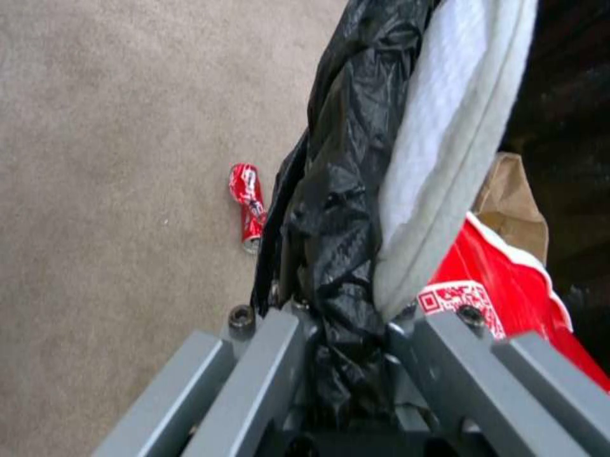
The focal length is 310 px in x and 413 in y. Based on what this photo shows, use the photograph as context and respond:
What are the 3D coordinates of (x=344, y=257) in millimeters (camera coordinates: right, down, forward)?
(12, 7, 97)

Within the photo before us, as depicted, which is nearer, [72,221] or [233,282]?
[72,221]

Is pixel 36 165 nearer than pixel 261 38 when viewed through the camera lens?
Yes

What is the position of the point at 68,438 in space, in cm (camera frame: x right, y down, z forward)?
(-31.0, 20.8, 40.4)

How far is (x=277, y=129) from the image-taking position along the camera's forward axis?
810mm

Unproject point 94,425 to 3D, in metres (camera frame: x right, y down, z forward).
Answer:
(-0.288, 0.204, 0.422)

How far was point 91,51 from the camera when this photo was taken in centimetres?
59.4

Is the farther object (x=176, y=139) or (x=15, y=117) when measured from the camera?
(x=176, y=139)

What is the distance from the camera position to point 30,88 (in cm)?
51.1

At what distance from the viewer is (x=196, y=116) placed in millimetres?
666

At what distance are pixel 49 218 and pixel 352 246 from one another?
539 millimetres

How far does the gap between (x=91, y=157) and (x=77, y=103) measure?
0.289ft

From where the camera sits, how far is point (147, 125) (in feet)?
1.95

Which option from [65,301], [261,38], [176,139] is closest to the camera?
[65,301]

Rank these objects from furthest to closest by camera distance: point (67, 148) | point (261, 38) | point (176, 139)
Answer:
point (261, 38), point (176, 139), point (67, 148)

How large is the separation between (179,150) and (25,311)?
12.21 inches

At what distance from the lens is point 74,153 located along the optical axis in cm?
50.9

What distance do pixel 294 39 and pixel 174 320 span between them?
77.2 cm

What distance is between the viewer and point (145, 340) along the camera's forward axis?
1.599 feet

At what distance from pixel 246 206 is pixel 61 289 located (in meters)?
0.30

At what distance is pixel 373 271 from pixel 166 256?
51.7cm

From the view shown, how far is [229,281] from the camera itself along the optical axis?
59.2 cm

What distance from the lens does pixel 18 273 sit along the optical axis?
16.72 inches
